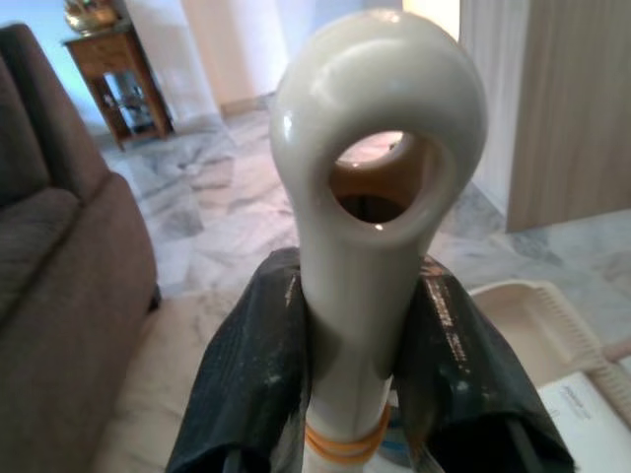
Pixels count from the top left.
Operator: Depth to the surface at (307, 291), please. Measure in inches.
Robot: 2.8 inches
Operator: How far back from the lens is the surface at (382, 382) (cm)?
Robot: 8.4 centimetres
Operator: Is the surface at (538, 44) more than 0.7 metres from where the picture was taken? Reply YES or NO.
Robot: YES
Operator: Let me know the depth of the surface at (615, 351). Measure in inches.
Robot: 20.3 inches
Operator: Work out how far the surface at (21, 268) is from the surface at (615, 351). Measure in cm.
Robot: 103.5 centimetres
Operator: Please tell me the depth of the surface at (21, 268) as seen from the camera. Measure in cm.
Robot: 81.6 centimetres
